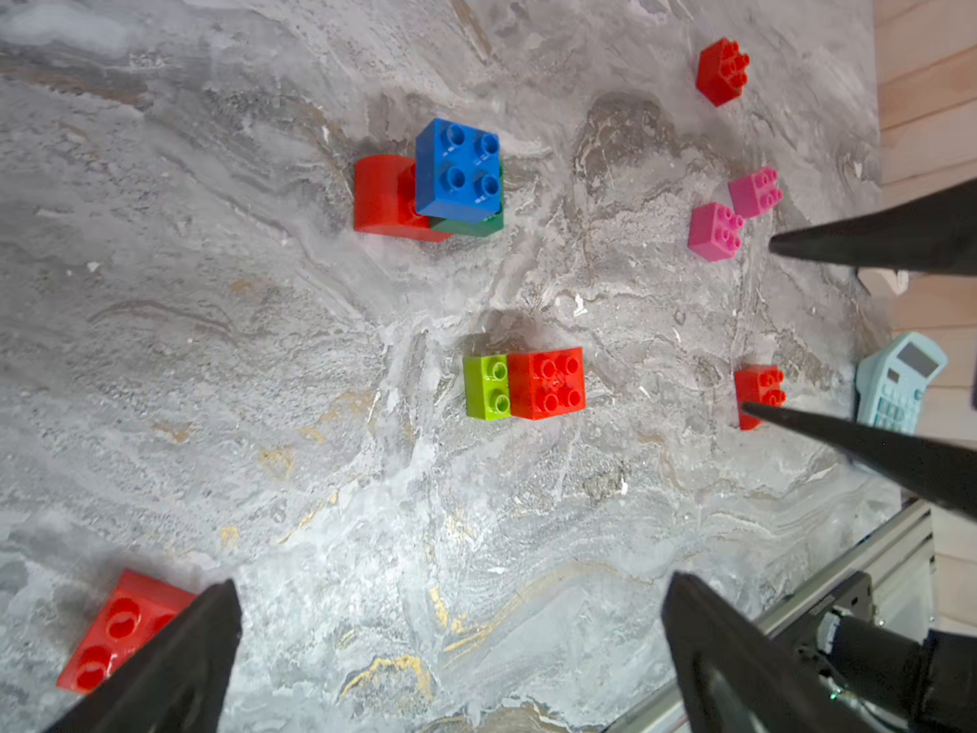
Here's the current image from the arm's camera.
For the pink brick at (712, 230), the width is 36 millimeters.
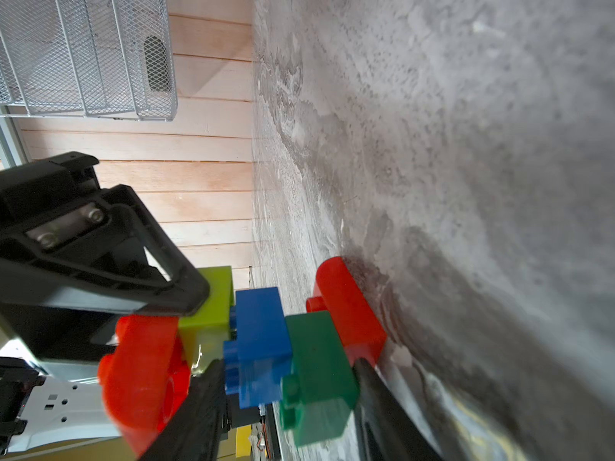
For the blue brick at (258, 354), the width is 24 millimeters.
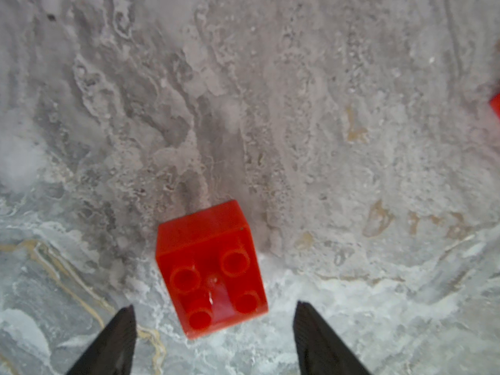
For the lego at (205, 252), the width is 29 millimeters.
